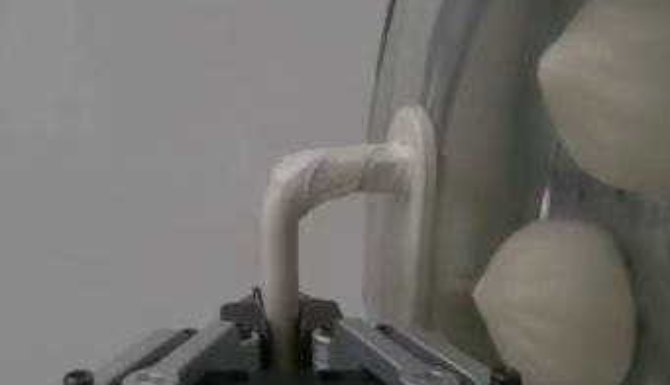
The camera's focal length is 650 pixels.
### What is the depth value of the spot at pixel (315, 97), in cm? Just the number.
52.9

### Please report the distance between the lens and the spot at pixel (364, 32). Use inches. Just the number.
21.2

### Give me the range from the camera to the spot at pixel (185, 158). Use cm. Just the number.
50.7

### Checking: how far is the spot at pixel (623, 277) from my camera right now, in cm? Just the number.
27.3

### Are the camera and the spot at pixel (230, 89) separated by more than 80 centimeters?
no

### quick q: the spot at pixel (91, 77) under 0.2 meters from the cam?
no

